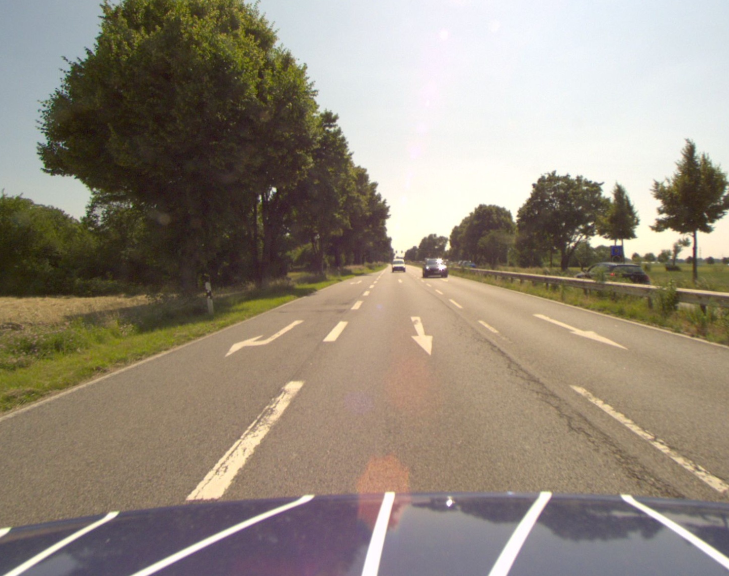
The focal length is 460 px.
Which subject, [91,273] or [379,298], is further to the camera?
[91,273]

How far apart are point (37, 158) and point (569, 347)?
18327 millimetres

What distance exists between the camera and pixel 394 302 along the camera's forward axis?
1810cm

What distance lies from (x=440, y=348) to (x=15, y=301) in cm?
3486

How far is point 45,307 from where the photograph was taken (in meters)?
29.2

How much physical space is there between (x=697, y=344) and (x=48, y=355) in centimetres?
1179

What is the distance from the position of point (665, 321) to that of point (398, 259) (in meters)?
53.7

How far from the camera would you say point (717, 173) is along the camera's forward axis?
29912mm

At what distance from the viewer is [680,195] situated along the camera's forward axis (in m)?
31.7

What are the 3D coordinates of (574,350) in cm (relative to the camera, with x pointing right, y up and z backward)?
(374, -109, -801)

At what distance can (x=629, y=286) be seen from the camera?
45.2 feet

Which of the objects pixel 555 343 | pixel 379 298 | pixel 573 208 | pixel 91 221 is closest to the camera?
pixel 555 343

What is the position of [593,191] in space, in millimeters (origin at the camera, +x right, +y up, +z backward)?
(25030, 10498, -48151)

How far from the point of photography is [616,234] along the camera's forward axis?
4130 cm

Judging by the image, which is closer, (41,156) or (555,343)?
(555,343)

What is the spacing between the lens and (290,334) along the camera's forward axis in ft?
36.4

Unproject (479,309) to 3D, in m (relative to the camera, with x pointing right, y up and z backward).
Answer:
(3.74, -0.69, -14.63)

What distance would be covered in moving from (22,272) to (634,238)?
53279 mm

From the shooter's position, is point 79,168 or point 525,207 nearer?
point 79,168

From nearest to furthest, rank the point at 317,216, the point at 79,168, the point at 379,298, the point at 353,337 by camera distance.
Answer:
the point at 353,337
the point at 79,168
the point at 379,298
the point at 317,216

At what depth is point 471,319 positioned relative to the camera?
40.6ft

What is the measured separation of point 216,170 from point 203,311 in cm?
581

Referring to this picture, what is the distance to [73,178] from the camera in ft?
57.5
